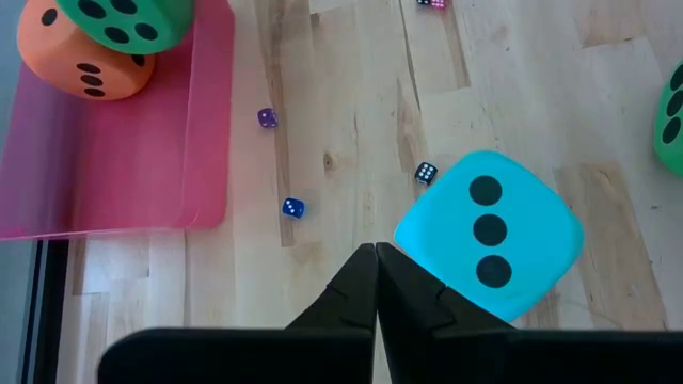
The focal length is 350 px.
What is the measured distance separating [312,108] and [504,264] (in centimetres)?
20.9

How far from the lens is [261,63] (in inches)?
13.22

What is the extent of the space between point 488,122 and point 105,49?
340 mm

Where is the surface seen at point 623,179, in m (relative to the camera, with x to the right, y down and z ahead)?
(0.197, -0.011, 0.242)

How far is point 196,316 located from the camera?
0.967 feet

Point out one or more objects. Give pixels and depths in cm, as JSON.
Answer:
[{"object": "teal die", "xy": [490, 235], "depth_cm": 18.1}]

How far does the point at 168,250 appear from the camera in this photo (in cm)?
31.6

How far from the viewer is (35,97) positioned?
1.102 feet

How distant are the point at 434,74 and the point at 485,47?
46mm

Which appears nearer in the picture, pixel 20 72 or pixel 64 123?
pixel 20 72

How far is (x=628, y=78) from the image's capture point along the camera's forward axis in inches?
10.05

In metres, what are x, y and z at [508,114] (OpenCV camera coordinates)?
(0.129, -0.063, 0.270)

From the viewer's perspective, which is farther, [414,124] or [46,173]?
[46,173]

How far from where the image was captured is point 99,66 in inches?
12.23

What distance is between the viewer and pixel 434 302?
6.8 centimetres

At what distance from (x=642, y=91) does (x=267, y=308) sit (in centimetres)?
33.0

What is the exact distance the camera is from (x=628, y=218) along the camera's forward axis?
23.6 centimetres

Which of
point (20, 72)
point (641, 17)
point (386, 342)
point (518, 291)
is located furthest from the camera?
point (20, 72)
